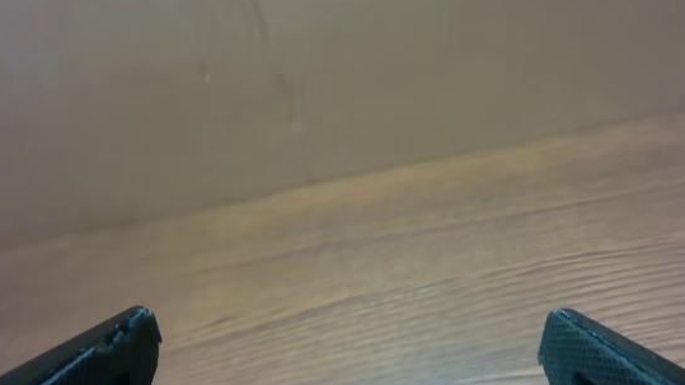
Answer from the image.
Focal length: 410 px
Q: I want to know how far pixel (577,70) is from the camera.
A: About 591 mm.
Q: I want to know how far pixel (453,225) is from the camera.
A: About 536 mm.
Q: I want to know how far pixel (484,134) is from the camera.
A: About 647 mm.
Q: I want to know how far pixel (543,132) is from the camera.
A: About 648 mm.
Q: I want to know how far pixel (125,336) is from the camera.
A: About 83 mm.
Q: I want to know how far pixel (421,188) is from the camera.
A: About 617 mm.
